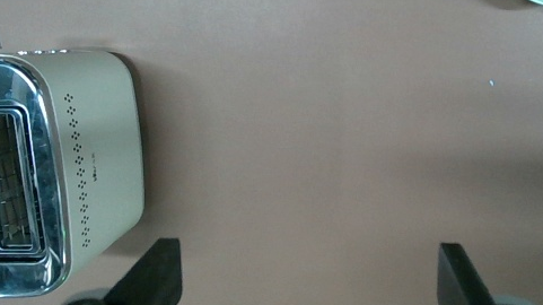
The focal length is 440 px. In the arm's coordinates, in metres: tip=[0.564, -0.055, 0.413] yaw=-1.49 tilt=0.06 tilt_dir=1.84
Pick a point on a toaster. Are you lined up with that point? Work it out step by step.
Toaster: pixel (57, 134)
Going straight down, the gripper lands at: (350, 116)
Offset right in the picture ≈ -0.284 m
Offset up in the picture ≈ 0.006 m (as if seen from straight overhead; perspective puts the point's pixel below the landing spot)
Picture right, in the arm's axes = (cos(yaw), sin(yaw)) = (cos(-1.49), sin(-1.49)) = (0.081, -0.997)
Picture up, in the arm's axes = (-sin(yaw), cos(yaw)) = (0.997, 0.081)
Move = offset right · picture right + offset up · picture up = -0.284 · (0.081, -0.997) + 0.006 · (0.997, 0.081) = (-0.017, 0.284) m
New position = tip + move = (0.564, -0.055) + (-0.017, 0.284) = (0.547, 0.229) m
Length of the move = √((-0.017)² + 0.284²) = 0.285 m
Lined up (within 0.02 m)? 0.285 ≥ 0.02, so no
